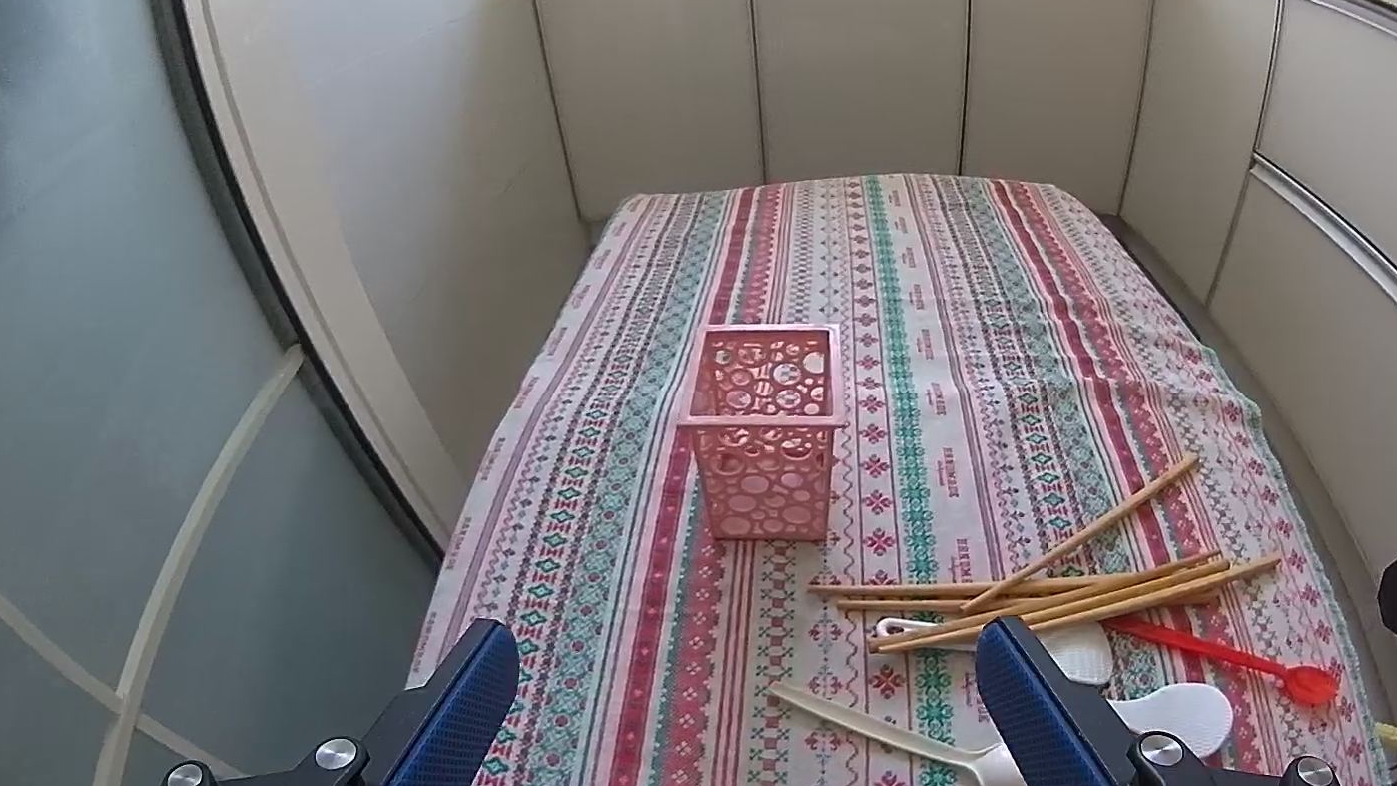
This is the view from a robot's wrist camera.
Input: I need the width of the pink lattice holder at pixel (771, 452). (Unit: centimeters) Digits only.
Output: 6.7
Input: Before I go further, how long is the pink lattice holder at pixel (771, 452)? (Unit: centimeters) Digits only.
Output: 12.0
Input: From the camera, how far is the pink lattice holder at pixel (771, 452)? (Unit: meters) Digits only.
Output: 0.299
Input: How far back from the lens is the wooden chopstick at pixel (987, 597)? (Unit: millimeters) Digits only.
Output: 309
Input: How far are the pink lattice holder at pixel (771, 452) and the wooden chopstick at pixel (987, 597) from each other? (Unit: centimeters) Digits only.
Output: 14.1
